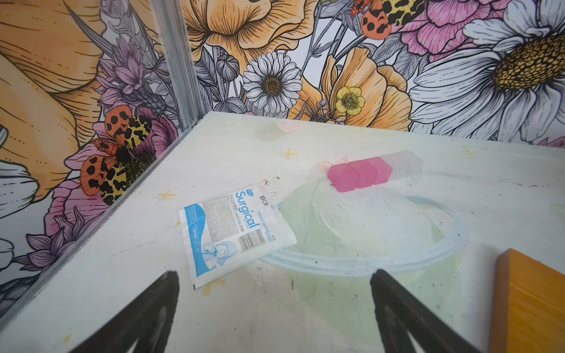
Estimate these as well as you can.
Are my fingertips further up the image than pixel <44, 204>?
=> No
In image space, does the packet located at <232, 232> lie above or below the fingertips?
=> Above
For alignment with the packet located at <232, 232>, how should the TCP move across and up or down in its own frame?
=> 49 millimetres to the left, then 70 millimetres down
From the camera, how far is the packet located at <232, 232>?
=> About 222 millimetres
